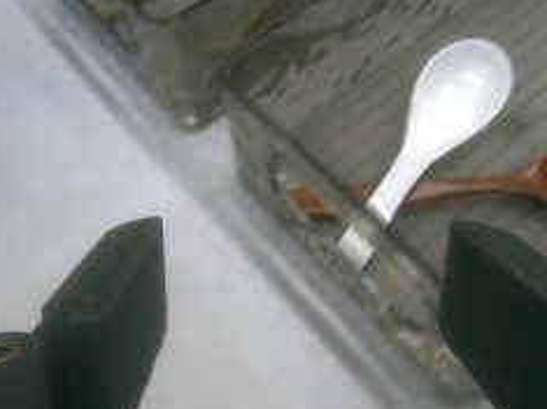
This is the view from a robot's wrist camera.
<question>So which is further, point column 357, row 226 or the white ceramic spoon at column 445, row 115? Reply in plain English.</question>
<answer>In terms of distance to the camera, between point column 357, row 226 and the white ceramic spoon at column 445, row 115 the larger belongs to the white ceramic spoon at column 445, row 115.</answer>
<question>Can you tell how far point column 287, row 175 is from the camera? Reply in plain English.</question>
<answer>The range from the camera to point column 287, row 175 is 0.200 m.</answer>
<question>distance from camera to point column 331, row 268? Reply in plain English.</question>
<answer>Seen from the camera, point column 331, row 268 lies at a depth of 0.221 m.</answer>
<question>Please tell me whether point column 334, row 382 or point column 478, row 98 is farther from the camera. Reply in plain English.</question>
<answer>Ranking point column 334, row 382 and point column 478, row 98 by depth, the farther comes out as point column 478, row 98.</answer>
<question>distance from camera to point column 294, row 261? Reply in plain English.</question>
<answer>The range from the camera to point column 294, row 261 is 0.235 m.</answer>
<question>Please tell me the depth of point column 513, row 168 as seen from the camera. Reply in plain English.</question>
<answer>The z-distance from the camera to point column 513, row 168 is 0.254 m.</answer>
